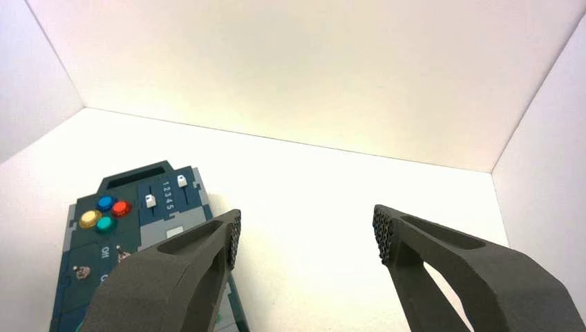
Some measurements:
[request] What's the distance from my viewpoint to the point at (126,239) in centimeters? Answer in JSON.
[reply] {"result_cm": 44.9}
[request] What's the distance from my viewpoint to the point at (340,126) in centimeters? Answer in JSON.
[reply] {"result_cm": 67.4}
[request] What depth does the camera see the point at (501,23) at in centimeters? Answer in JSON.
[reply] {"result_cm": 47.0}
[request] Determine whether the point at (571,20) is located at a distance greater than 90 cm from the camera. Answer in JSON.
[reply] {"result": false}
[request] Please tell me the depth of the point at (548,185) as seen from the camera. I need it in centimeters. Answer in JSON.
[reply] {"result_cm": 44.2}
